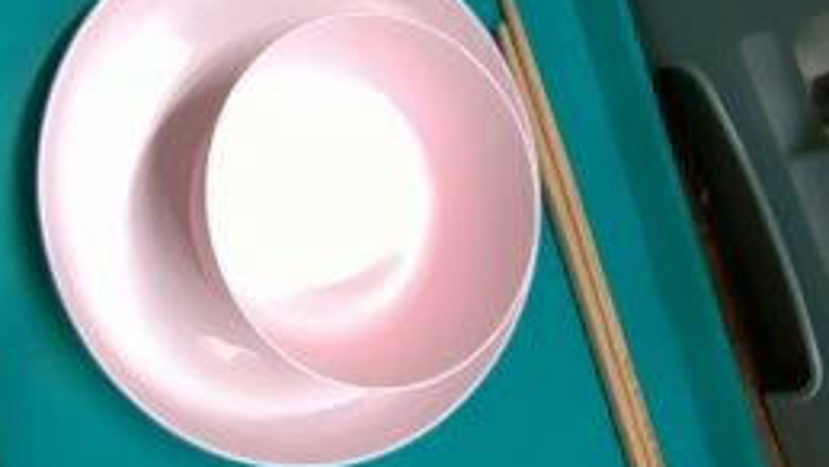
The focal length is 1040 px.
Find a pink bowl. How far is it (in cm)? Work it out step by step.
Pixel: (369, 171)
Opposite edges: (371, 17), (371, 388)
Apparent span = 388 - 17 = 371 px
Physical span ≈ 12.2 cm
Distance from the camera = focal length * physical span / apparent span = 1040 * 12.2 / 371 = 34.2 cm
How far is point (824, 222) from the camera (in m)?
0.397
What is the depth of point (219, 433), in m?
0.331
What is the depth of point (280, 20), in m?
0.368
